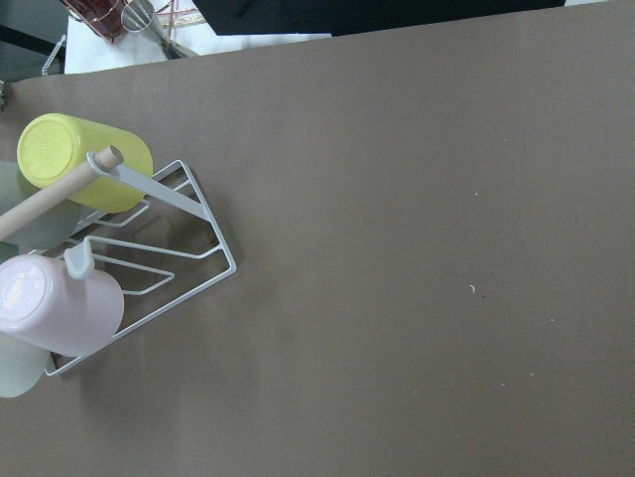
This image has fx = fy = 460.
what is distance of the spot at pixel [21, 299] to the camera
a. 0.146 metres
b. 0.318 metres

b.

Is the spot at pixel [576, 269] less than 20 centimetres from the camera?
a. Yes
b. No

b.

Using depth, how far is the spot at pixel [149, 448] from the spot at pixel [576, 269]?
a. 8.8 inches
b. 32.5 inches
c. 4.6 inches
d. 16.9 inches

d.

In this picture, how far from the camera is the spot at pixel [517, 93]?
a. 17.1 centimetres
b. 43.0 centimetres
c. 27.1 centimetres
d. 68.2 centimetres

b.

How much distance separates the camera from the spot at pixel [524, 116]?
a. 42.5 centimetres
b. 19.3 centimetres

a.

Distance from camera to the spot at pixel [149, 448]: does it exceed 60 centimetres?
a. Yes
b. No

b.

